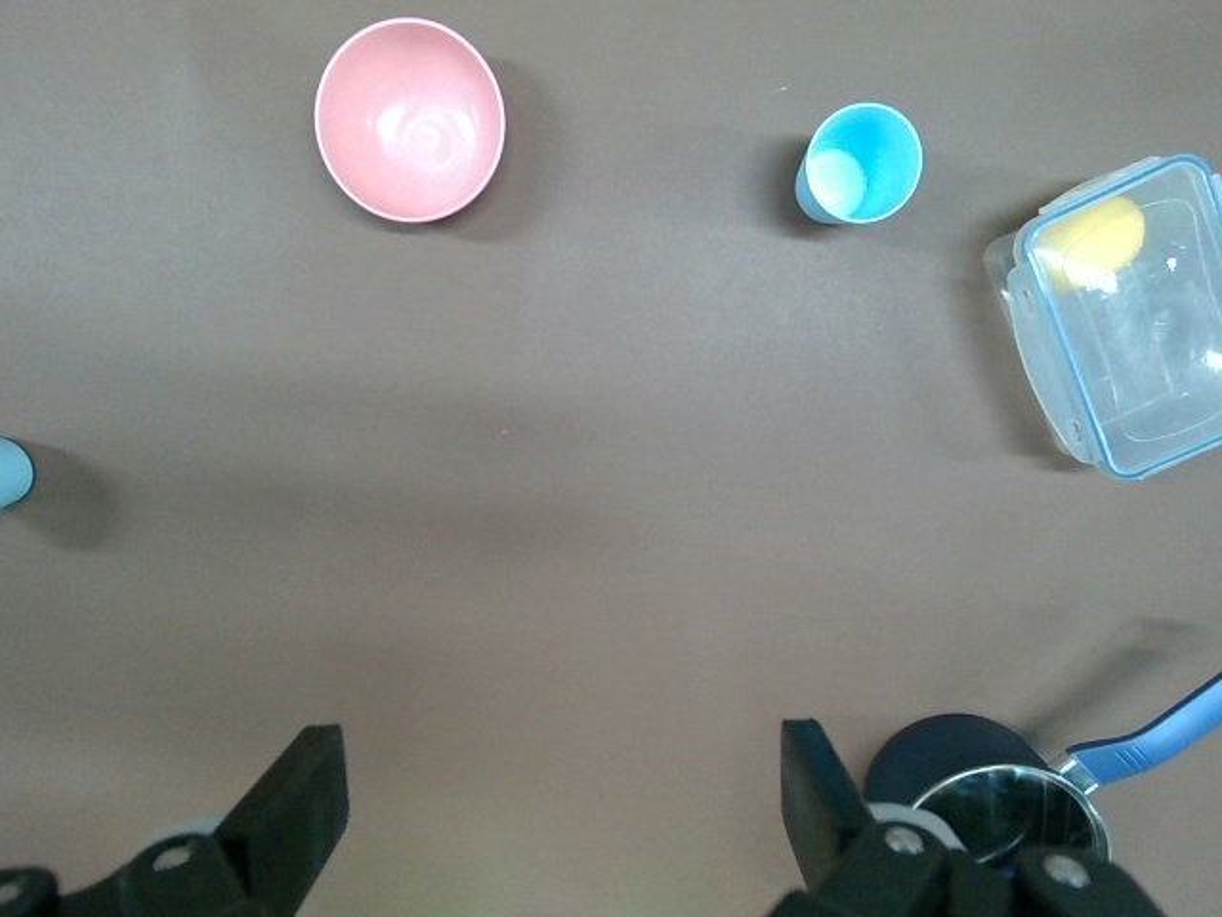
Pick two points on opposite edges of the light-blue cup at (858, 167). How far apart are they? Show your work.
Actual size ≈ 8.0 cm
Edge pixels: (858, 104), (858, 222)
Apparent size = 222 - 104 = 118 px
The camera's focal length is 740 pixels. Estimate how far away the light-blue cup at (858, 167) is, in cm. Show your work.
Depth = focal length · actual size / apparent size = 740 · 8.0 / 118 = 50.2 cm
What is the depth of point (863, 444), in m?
0.598
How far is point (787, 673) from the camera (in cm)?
63.8
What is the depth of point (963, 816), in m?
0.611
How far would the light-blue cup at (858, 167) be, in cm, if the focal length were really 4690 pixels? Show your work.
Depth = focal length · actual size / apparent size = 4690 · 8.0 / 118 = 318.0 cm
